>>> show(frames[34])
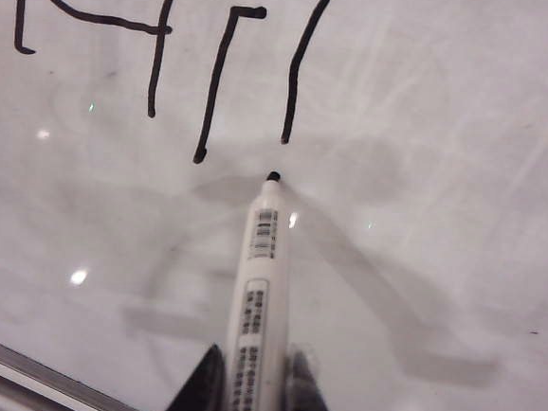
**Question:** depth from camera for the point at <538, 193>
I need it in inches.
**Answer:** 5.8

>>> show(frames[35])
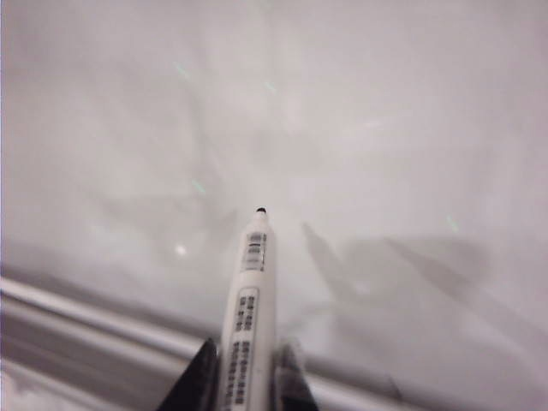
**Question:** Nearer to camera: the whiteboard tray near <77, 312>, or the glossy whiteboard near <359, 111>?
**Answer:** glossy whiteboard

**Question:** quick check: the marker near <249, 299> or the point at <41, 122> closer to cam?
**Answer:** marker near <249, 299>

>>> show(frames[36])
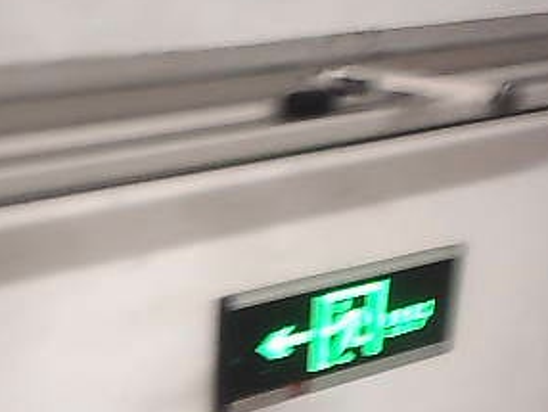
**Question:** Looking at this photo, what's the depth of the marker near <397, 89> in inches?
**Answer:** 21.6

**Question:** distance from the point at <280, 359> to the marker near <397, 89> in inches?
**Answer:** 20.3

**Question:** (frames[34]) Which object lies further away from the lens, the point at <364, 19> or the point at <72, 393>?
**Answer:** point at <72, 393>

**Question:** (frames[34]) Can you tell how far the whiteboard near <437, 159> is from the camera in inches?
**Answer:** 6.0

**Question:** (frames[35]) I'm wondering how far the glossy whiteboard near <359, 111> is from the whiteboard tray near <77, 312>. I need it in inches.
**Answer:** 13.0

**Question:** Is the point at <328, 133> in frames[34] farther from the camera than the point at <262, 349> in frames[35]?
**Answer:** Yes

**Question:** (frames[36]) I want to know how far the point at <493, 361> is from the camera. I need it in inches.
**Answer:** 49.1

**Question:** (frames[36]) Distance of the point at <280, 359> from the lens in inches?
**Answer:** 39.2

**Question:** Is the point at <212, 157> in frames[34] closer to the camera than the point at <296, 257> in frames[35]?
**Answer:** Yes

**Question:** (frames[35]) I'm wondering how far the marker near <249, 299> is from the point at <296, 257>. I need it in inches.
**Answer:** 6.3

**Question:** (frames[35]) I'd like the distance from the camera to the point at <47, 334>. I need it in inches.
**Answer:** 14.7

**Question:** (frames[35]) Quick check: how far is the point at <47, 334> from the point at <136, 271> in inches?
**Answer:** 4.9

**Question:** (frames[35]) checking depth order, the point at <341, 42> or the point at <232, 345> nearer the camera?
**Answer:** point at <232, 345>

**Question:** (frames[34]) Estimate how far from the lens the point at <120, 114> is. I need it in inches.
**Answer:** 7.0

